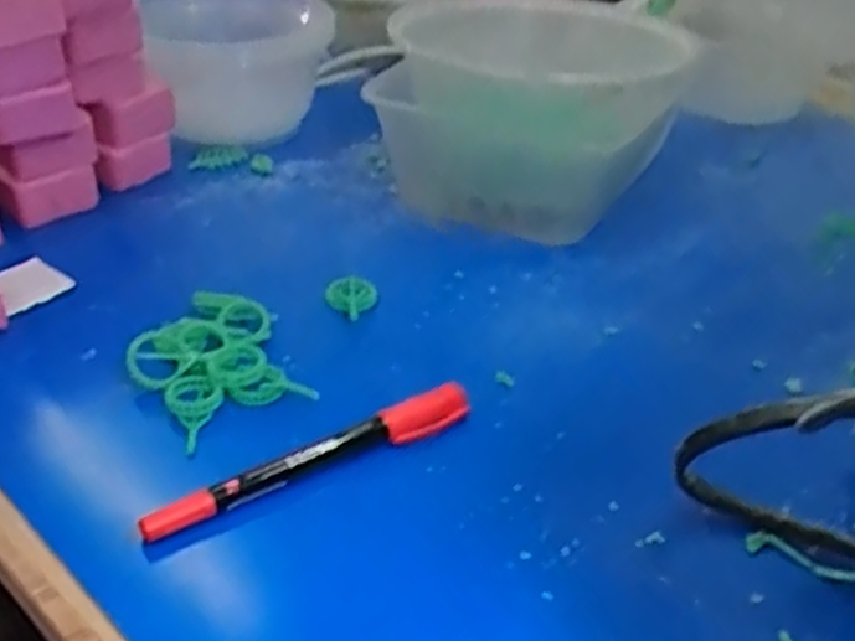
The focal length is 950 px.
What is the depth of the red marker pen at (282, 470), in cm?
35.8
